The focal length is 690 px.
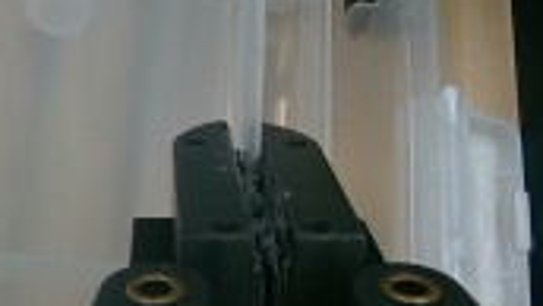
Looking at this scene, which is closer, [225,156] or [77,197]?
[225,156]

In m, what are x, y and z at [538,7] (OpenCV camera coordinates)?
(0.156, -0.085, 0.432)

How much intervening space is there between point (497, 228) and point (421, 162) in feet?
0.166

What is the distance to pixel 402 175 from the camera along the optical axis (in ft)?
0.701

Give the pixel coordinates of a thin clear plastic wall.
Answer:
[254,4]

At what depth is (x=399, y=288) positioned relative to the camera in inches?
3.16

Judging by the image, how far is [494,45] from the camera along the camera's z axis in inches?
13.41

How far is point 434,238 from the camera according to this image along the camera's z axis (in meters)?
0.196

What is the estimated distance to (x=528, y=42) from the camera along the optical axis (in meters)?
0.420

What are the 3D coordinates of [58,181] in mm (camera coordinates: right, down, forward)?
(-68, 9, 211)

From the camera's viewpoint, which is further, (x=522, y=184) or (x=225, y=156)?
(x=522, y=184)

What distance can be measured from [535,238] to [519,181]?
0.451 ft

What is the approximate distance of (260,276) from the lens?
8.7 cm

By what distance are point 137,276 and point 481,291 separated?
0.171 meters

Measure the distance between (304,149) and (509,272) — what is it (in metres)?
0.142

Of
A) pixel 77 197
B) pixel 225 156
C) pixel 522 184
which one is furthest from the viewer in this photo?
pixel 522 184

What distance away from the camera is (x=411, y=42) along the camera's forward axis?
0.221 meters

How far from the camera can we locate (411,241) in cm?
20.1
